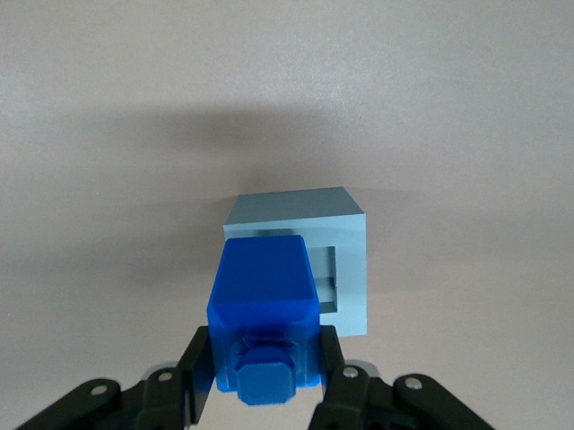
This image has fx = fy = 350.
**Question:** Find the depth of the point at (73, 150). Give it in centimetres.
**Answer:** 28.0

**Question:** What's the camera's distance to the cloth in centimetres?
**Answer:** No cloth in view.

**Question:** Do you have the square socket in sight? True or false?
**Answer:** True.

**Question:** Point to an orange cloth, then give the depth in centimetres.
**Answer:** Not in frame.

